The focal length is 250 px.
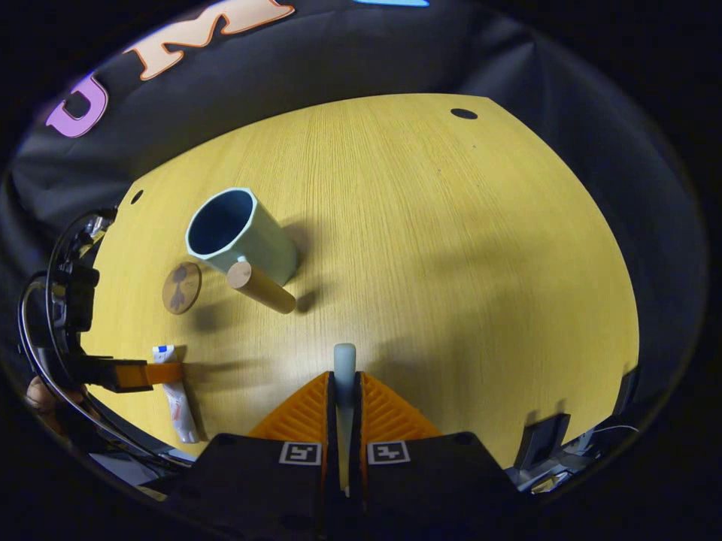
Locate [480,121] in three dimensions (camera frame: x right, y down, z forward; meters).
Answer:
(0.228, -0.315, 0.322)

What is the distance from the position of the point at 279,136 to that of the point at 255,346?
430mm

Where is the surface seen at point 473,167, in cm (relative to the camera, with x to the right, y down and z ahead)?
(15.4, -15.8, 27.3)

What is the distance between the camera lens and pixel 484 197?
25.0 cm

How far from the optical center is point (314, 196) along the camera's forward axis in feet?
0.955

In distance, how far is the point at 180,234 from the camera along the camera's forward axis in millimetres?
310

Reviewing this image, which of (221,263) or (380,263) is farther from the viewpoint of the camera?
(380,263)

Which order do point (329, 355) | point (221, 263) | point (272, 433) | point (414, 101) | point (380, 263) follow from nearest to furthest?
point (272, 433)
point (221, 263)
point (329, 355)
point (380, 263)
point (414, 101)

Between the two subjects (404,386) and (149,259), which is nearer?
(404,386)

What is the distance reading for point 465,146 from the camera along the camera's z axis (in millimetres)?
294

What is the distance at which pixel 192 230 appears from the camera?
17.5cm

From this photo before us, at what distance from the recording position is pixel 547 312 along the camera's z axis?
0.607 feet

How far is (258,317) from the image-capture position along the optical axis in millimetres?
232

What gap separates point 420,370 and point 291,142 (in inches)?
17.32

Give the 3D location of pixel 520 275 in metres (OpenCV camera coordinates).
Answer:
(0.163, 0.004, 0.206)

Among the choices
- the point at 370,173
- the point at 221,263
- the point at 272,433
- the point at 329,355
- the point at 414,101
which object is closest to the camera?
the point at 272,433

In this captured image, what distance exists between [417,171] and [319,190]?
5.12 inches

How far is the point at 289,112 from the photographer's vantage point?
44.3 centimetres

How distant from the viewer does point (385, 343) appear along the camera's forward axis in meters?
0.203

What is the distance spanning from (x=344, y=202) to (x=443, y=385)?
246 millimetres

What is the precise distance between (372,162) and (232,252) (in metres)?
0.237

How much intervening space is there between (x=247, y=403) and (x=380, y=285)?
197 millimetres
